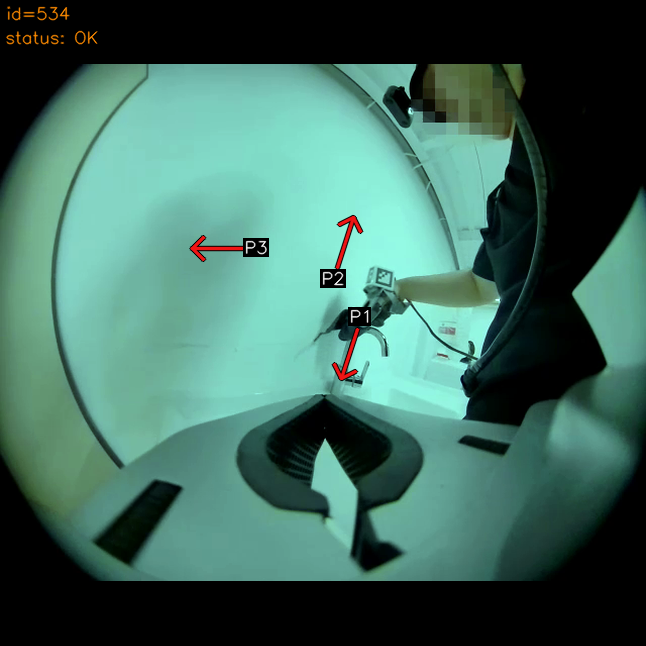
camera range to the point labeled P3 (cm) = 26.2
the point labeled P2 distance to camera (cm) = 57.5
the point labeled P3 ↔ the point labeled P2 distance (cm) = 59.8
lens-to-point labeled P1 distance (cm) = 50.7
